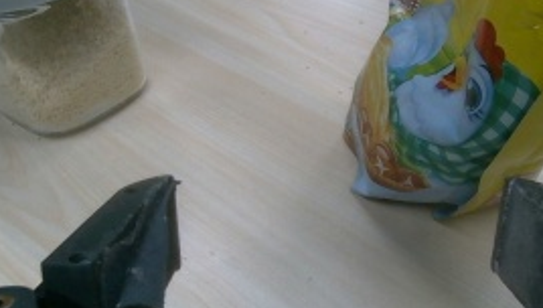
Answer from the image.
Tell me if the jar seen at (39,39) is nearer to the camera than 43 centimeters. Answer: yep
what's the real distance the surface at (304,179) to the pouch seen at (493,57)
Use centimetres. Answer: around 10.7 centimeters
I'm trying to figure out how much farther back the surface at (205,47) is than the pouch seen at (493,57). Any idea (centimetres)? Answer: around 17.7 centimeters
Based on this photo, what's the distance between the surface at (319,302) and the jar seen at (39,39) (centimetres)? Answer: around 16.3 centimeters
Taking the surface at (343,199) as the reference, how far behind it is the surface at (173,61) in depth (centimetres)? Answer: around 8.5 centimeters
